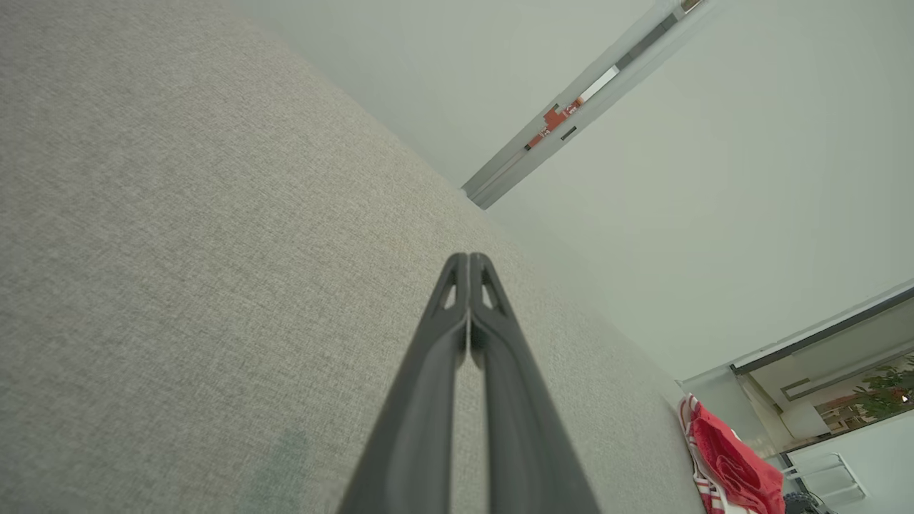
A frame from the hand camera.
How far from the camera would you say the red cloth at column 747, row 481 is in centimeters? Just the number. 40.3
